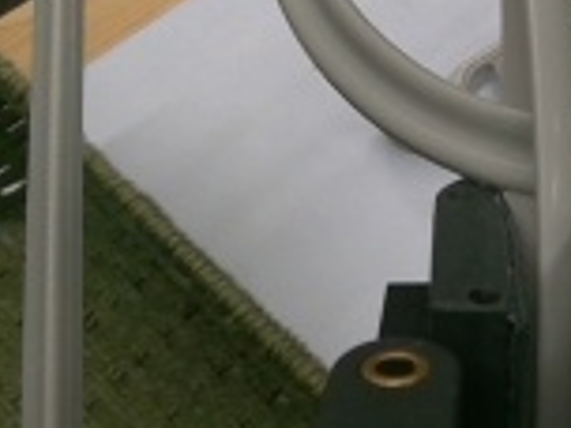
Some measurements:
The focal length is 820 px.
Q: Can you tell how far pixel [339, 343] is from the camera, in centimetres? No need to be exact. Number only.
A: 34
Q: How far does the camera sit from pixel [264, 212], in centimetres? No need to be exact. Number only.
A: 39
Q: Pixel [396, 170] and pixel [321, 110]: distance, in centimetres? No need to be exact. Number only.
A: 5
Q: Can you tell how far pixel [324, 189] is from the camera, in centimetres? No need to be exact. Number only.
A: 39
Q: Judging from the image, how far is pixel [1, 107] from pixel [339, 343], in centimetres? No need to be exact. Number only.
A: 18
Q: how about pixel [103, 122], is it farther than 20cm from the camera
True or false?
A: True
